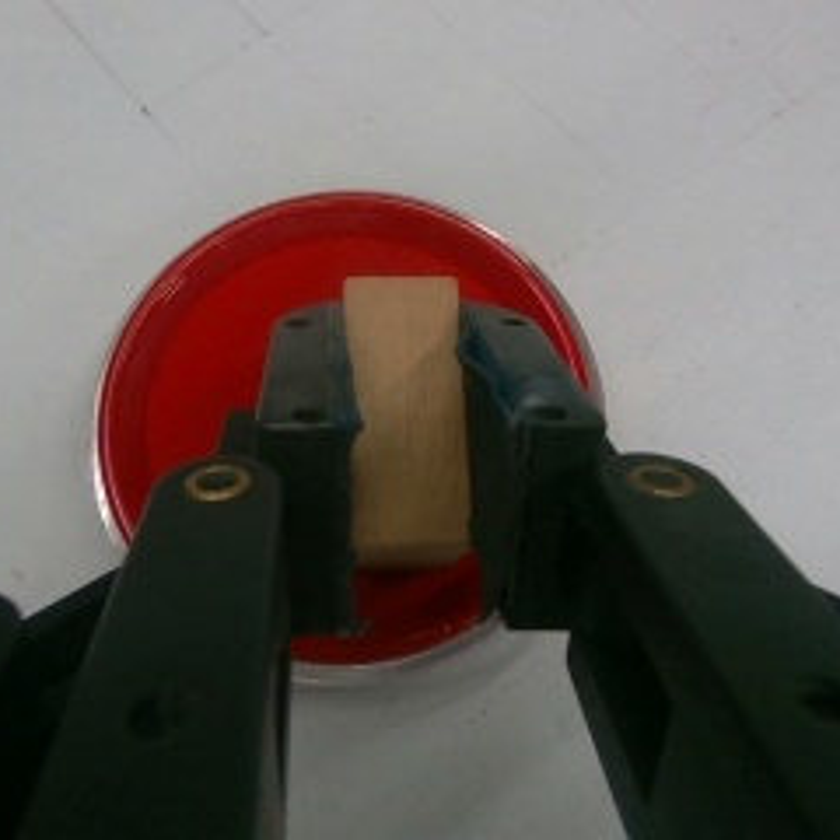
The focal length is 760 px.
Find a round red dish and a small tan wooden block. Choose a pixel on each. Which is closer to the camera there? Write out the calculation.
Round red dish: at (271, 264), depth: about 12.8 cm
Small tan wooden block: at (407, 460), depth: about 10.1 cm
Depths: 10.1 < 12.8
Closer: small tan wooden block
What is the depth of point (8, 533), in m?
0.130
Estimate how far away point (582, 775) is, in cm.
11.3
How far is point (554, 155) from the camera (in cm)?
14.7
